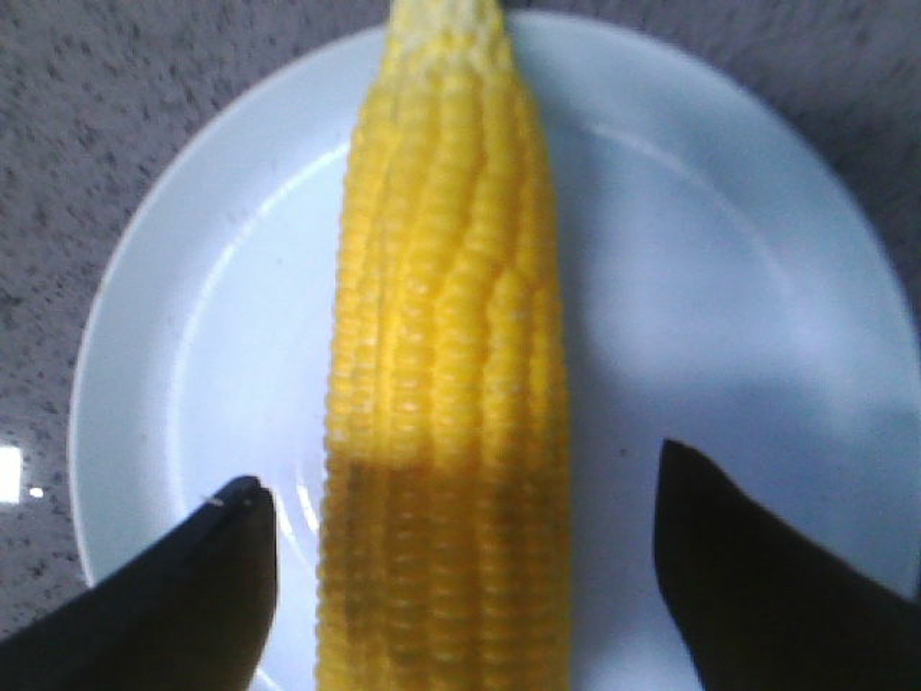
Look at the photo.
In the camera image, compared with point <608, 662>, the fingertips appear higher.
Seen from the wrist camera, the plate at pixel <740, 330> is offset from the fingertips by 6 centimeters to the right.
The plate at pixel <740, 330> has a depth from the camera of 15 centimeters.
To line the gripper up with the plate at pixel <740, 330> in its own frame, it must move 2 centimeters up.
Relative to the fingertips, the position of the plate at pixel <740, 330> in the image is higher.
